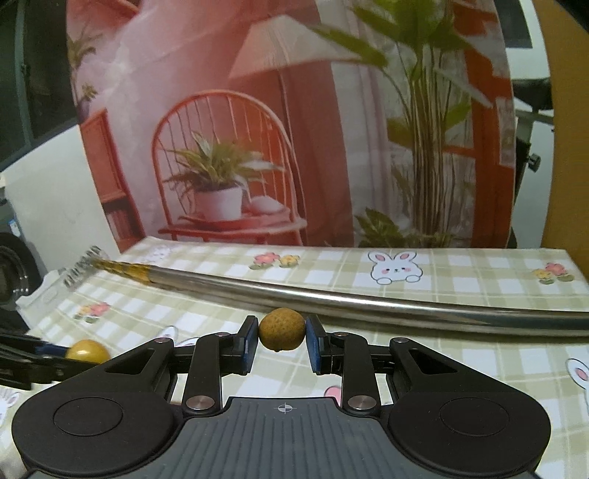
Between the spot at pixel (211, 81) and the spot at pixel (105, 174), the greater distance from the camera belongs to the spot at pixel (105, 174).
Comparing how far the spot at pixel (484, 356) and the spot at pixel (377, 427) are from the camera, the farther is the spot at pixel (484, 356).
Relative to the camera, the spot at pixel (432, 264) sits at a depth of 36.3 cm.
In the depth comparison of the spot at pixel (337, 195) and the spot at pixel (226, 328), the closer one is the spot at pixel (226, 328).
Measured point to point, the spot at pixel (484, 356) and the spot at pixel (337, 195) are 48.7 cm apart.
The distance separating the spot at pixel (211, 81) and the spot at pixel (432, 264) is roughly 60.7 cm.
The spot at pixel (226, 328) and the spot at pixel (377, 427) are 29.7 cm apart.
